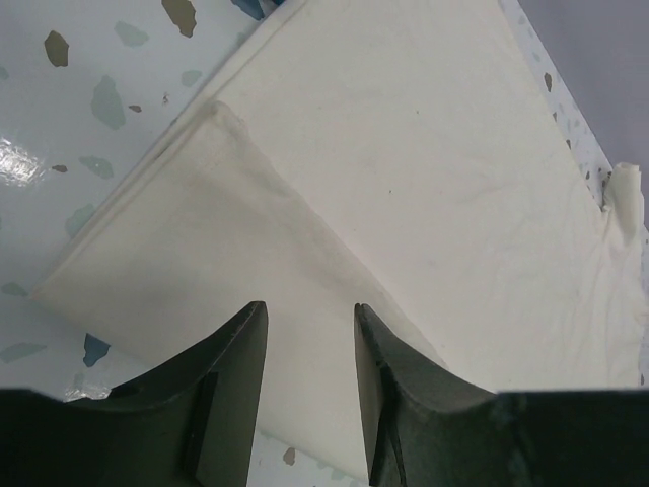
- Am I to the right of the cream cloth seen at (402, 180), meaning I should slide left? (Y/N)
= N
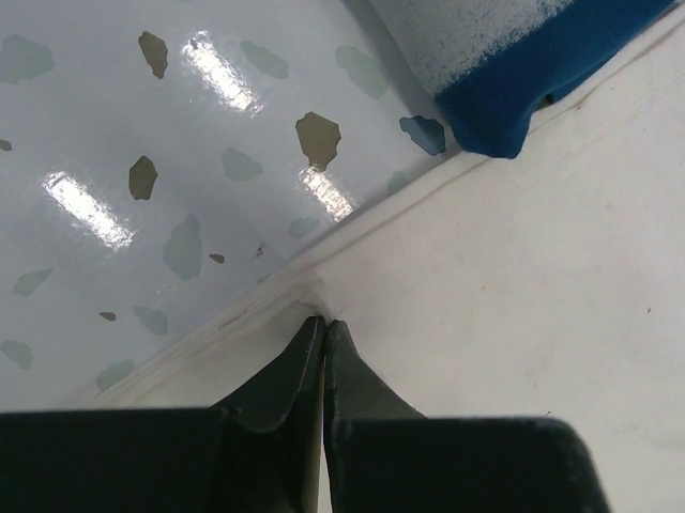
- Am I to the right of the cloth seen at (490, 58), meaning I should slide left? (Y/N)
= N
